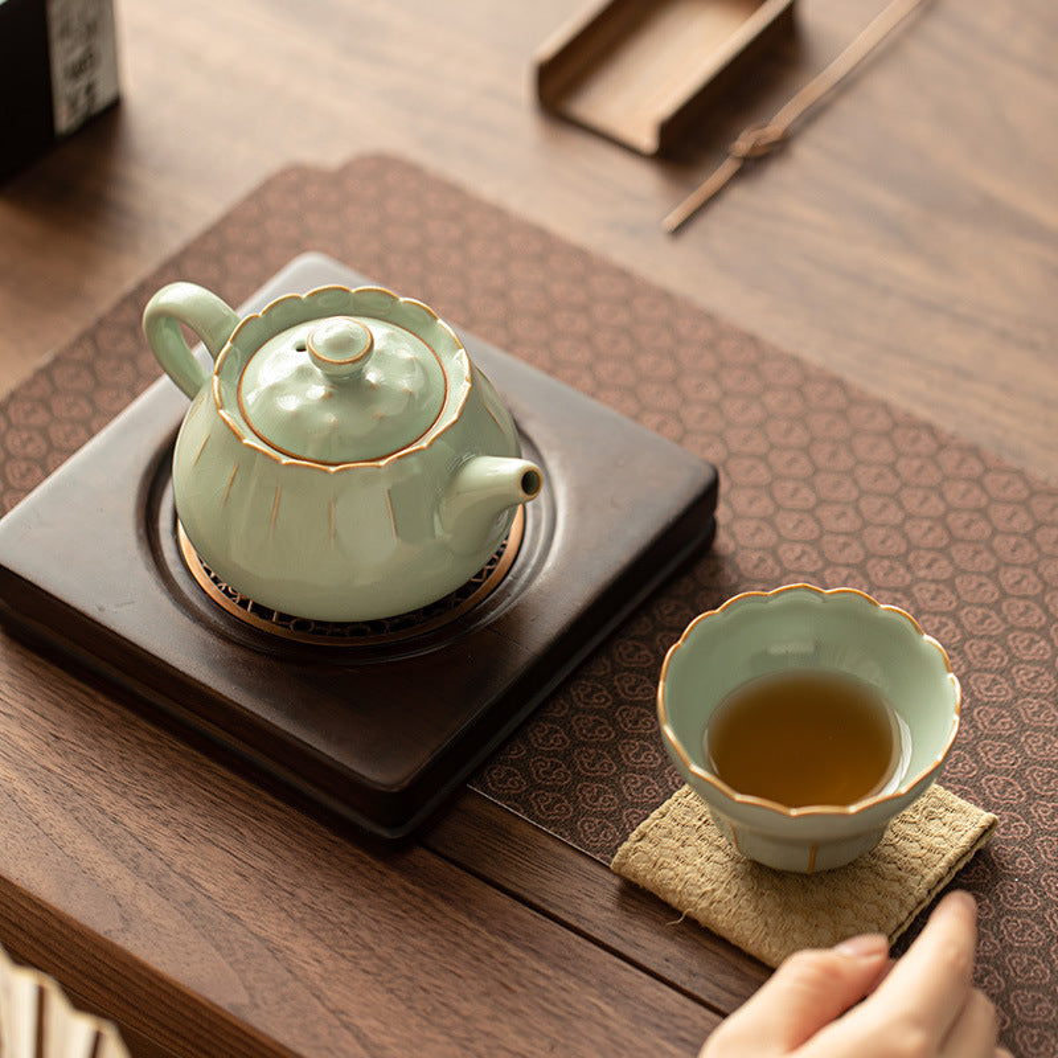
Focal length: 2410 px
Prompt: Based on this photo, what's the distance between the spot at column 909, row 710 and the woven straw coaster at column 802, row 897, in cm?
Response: approx. 6.2 cm

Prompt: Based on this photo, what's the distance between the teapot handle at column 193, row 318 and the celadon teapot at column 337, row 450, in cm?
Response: approx. 7.1 cm

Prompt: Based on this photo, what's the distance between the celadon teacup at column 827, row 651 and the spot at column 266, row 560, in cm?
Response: approx. 16.7 cm

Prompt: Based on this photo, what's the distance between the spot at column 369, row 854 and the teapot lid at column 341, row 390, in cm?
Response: approx. 14.1 cm

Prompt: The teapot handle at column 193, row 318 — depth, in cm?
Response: approx. 71.8 cm

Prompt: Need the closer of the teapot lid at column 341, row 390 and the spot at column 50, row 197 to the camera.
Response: the teapot lid at column 341, row 390

